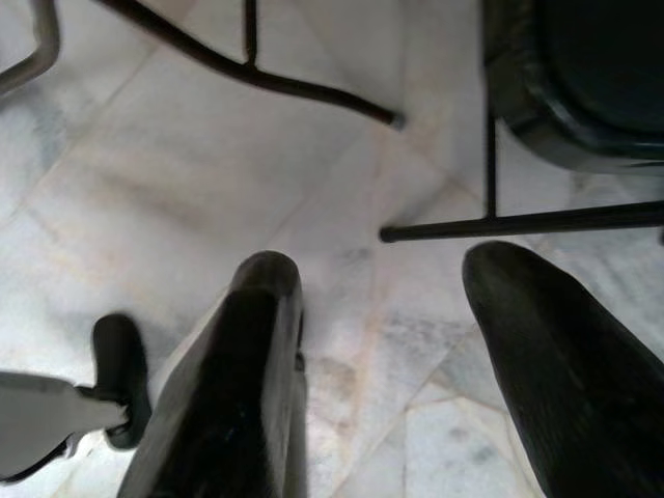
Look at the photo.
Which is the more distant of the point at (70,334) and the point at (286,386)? The point at (70,334) sits farther back.
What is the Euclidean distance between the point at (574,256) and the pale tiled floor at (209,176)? ~576 mm
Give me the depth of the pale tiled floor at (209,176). It's about 626 mm away.
